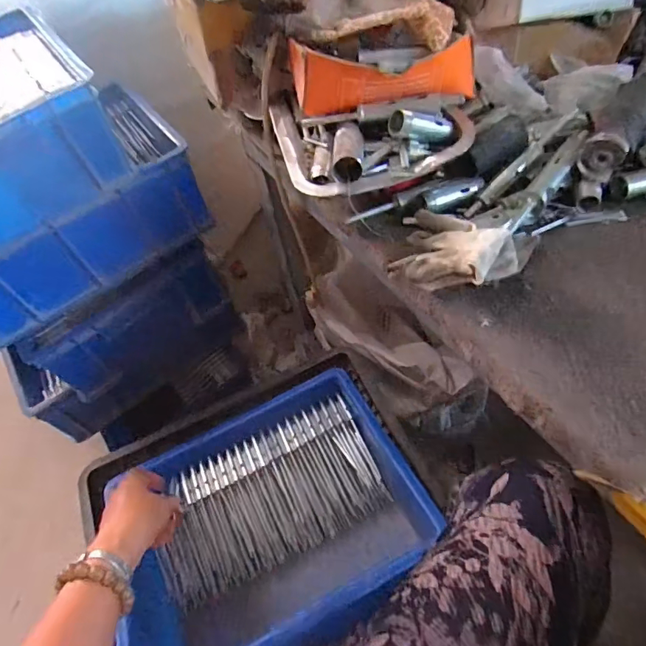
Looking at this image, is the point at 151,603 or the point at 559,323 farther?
the point at 151,603

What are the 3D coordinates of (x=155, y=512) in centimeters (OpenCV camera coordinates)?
(-17.2, 19.5, 47.4)

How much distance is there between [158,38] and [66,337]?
66.4 cm

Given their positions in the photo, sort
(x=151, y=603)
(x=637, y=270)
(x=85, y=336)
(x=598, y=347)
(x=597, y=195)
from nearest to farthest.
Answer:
(x=598, y=347), (x=637, y=270), (x=597, y=195), (x=151, y=603), (x=85, y=336)

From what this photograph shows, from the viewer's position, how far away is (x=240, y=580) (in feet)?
1.880

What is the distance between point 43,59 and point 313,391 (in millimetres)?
566

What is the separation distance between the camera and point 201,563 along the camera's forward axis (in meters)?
0.566

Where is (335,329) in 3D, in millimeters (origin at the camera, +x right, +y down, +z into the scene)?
(23, 11, 830)

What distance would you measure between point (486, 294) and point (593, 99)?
26.2cm

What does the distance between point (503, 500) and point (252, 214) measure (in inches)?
38.65

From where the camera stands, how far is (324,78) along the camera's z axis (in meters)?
0.449

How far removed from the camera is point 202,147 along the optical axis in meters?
1.075

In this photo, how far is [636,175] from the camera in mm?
456

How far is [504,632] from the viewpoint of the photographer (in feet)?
1.174

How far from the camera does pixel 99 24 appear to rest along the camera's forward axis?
0.866 meters

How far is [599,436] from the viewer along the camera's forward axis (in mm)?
318

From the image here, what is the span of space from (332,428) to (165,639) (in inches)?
12.01

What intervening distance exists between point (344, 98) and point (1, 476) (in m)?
1.068

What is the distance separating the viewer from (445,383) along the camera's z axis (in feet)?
2.446

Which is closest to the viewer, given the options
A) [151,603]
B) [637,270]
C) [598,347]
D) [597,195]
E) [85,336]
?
[598,347]

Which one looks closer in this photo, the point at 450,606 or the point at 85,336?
the point at 450,606

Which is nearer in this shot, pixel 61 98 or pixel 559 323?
pixel 559 323

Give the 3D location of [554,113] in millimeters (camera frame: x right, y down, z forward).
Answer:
(248, -225, 495)
